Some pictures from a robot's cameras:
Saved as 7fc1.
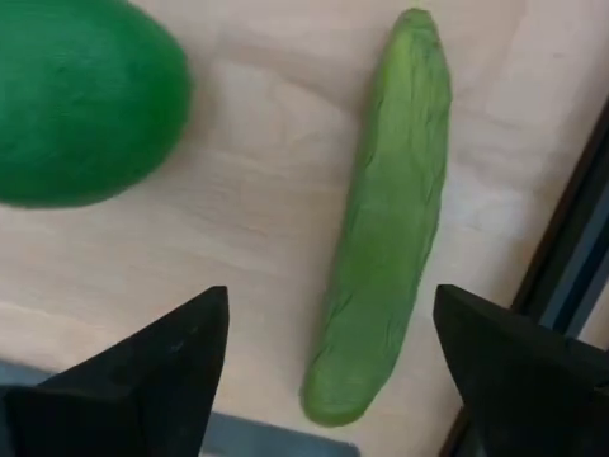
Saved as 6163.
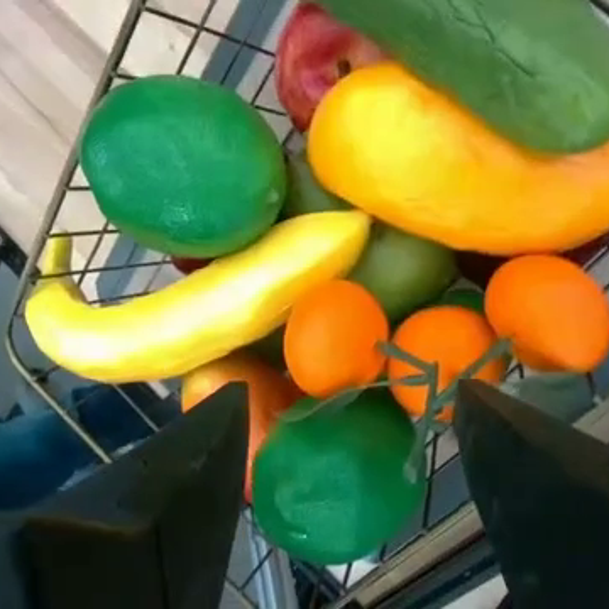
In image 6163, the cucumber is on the right.
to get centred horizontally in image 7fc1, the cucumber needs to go left.
